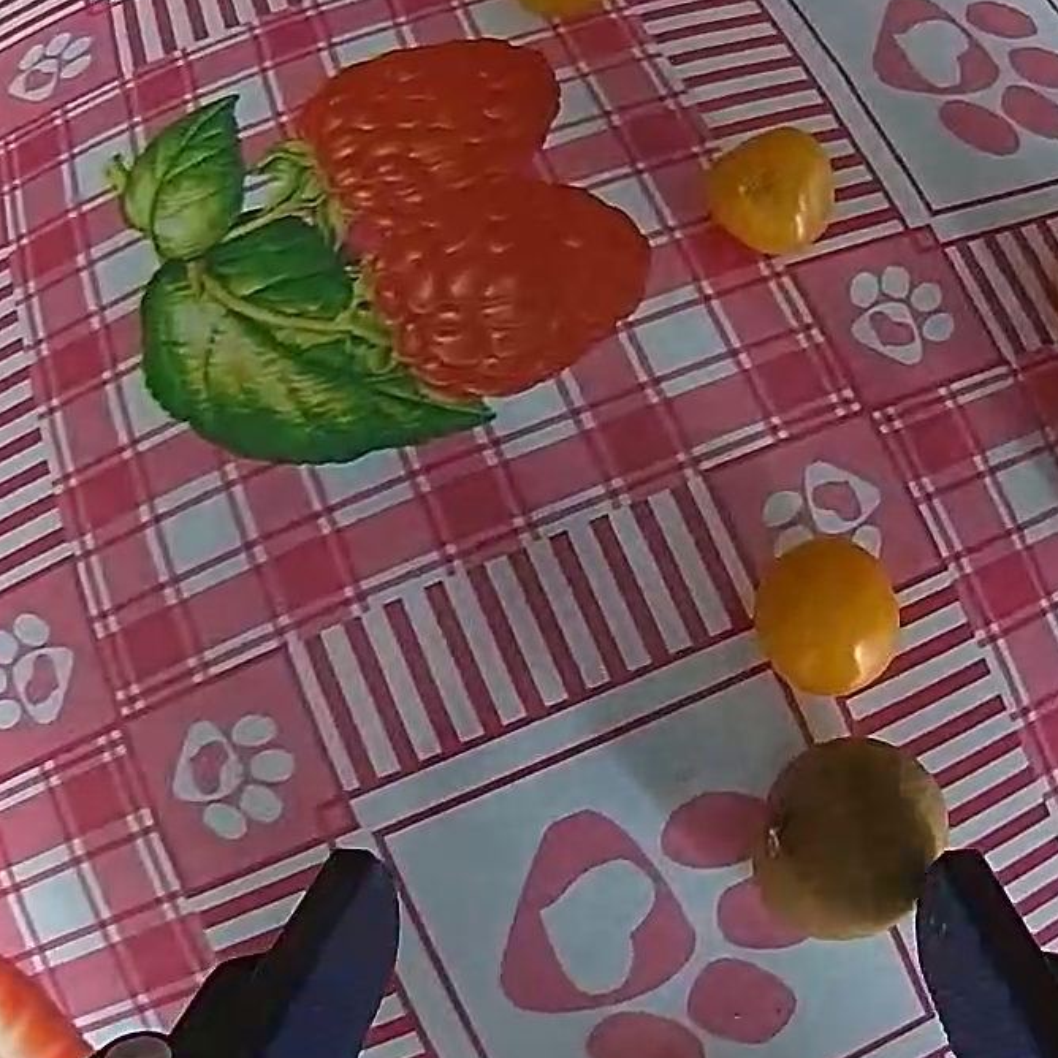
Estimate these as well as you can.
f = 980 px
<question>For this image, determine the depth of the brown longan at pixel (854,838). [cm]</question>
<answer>12.3</answer>
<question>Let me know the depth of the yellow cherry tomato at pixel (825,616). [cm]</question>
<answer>13.2</answer>
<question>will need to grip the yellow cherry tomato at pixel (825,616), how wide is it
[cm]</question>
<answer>2.1</answer>
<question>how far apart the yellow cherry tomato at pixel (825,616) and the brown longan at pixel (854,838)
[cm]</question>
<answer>3.0</answer>
